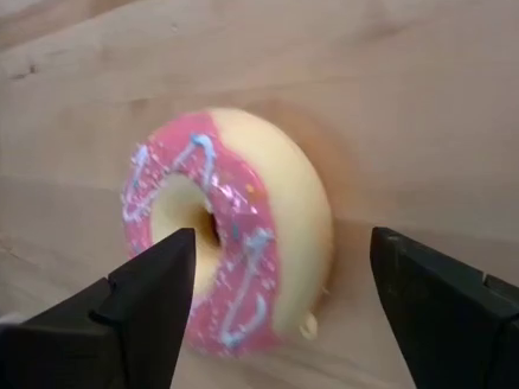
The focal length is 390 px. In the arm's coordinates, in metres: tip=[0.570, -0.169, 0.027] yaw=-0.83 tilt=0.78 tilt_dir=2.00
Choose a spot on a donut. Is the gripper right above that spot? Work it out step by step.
Donut: pixel (223, 180)
Where the gripper would land: (286, 242)
Offset right in the image: about -0.018 m
Offset up in the image: about 0.018 m
Image right, in the arm's axes = (cos(yaw), sin(yaw)) = (cos(-0.83), sin(-0.83)) = (0.675, -0.738)
Image up, in the arm's axes = (-sin(yaw), cos(yaw)) = (0.738, 0.675)
Move = offset right * image right + offset up * image up = -0.018 * (0.675, -0.738) + 0.018 * (0.738, 0.675) = (0.001, 0.025) m
Target = tip + move = (0.570, -0.169) + (0.001, 0.025) = (0.571, -0.144) m
Length of the move = sqrt(0.001^2 + 0.025^2) = 0.025 m
Lined up (within 0.02 m)? 0.025 >= 0.02, so no
